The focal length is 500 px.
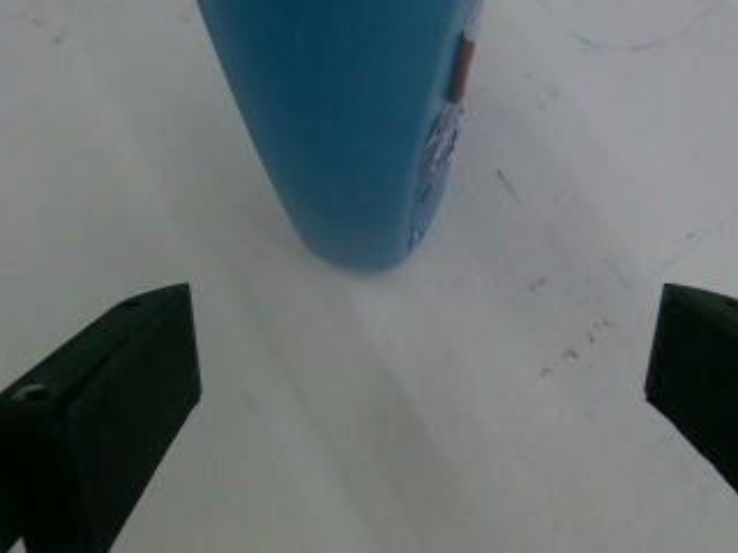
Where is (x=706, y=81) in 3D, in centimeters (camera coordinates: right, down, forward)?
(13.8, -8.0, 20.1)

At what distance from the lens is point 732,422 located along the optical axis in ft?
0.254

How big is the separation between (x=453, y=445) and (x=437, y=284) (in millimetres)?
58

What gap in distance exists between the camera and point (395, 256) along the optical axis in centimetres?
17.2

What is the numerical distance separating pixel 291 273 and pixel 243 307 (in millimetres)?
22

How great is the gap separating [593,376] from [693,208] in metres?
0.077

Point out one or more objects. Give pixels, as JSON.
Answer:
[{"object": "bottle", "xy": [356, 127]}]

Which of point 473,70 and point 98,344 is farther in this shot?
point 473,70

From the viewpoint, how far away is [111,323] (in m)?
0.079

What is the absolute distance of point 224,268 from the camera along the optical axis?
189 millimetres

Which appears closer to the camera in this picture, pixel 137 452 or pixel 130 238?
pixel 137 452

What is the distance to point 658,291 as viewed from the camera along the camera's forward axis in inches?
7.23

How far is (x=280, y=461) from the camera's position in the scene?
0.175 metres

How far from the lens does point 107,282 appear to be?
18.9 cm

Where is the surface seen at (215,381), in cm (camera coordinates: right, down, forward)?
(-5.5, 3.8, 18.1)

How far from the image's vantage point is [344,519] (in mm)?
170

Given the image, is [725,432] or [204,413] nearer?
[725,432]

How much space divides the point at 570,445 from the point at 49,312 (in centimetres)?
19.5
